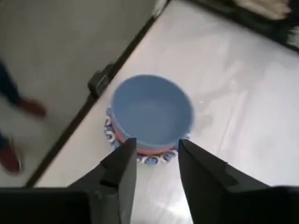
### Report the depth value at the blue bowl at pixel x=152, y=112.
Approximately 394 mm

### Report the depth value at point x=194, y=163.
Approximately 79 mm

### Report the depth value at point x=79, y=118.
Approximately 487 mm

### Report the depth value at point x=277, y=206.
Approximately 40 mm

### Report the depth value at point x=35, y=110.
Approximately 1233 mm

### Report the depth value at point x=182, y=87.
Approximately 549 mm

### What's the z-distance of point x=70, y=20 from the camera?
Approximately 1578 mm

